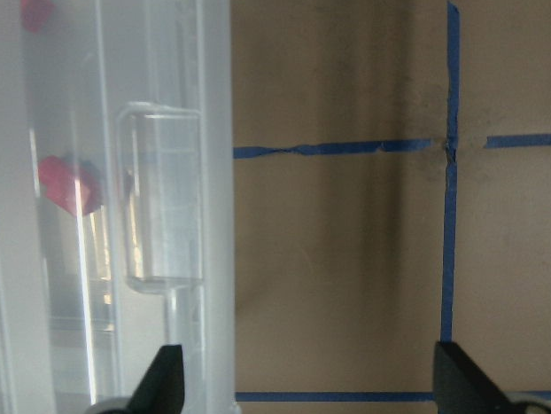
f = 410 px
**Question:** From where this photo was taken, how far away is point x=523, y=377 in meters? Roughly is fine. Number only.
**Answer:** 0.39

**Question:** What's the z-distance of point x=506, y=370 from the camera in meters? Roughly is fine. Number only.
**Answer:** 0.39

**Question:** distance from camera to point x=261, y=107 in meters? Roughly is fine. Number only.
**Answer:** 0.37

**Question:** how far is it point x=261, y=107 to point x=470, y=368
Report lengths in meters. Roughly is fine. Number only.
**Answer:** 0.29

